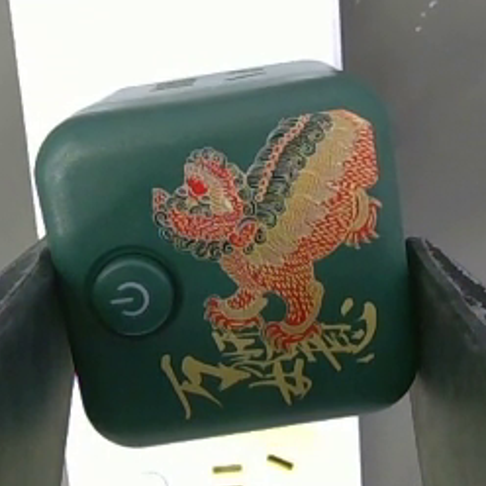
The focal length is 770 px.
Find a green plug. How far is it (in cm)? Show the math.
Position in the image: (220, 208)
Opposite edges: (59, 279), (400, 226)
Apparent size = √((400 - 59)² + (279 - 226)²) = 345 px
Real size ≈ 5.5 cm
Distance = focal length × real size / apparent size = 770 × 5.5 / 345 = 12.3 cm
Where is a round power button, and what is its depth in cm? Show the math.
Position in the image: (134, 291)
Opposite edges: (104, 266), (162, 324)
Apparent size = √((162 - 104)² + (324 - 266)²) = 82 px
Real size ≈ 1.3 cm
Distance = focal length × real size / apparent size = 770 × 1.3 / 82 = 12.2 cm
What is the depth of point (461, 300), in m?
0.111
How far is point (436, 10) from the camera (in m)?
0.211
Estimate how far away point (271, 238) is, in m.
0.118
